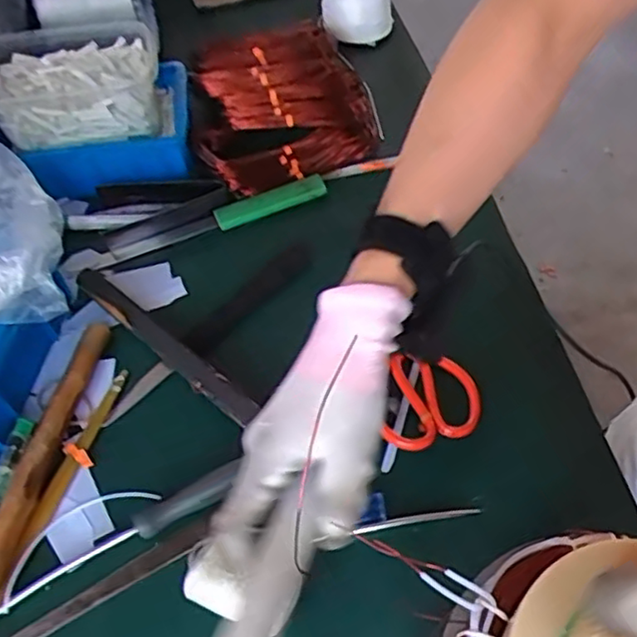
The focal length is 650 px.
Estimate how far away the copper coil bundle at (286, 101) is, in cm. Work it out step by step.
Endpoints: (194, 145), (369, 91)
Actual size ≈ 20.8 cm
Size in pixels = √((369 - 194)² + (145 - 91)²) = 183 px
Depth = focal length × actual size / size in pixels = 650 × 20.8 / 183 = 73.9 cm
